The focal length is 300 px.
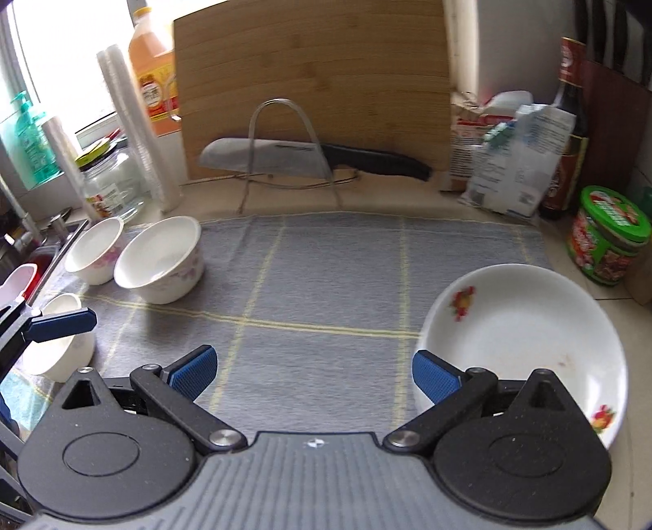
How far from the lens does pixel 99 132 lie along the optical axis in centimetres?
54.2

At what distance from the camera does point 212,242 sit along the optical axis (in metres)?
0.372

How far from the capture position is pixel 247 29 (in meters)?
0.272

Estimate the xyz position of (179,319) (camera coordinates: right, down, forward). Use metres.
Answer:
(-0.144, 0.042, 0.296)

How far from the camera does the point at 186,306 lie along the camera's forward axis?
0.306 meters

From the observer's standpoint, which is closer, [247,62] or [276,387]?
[276,387]

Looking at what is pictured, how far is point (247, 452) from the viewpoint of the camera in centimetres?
5.1

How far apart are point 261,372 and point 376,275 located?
14.3cm

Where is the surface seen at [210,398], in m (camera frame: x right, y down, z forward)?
(-0.089, 0.101, 0.234)

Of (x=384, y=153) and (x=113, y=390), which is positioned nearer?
(x=113, y=390)

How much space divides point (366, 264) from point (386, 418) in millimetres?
158

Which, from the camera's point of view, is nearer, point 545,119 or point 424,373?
point 424,373

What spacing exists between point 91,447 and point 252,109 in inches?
14.86

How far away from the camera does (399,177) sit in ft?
1.358

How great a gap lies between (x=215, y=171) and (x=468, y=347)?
1.207 feet

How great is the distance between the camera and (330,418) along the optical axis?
0.211m

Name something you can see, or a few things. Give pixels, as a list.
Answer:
- sink [36, 253]

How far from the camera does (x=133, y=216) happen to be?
471 mm
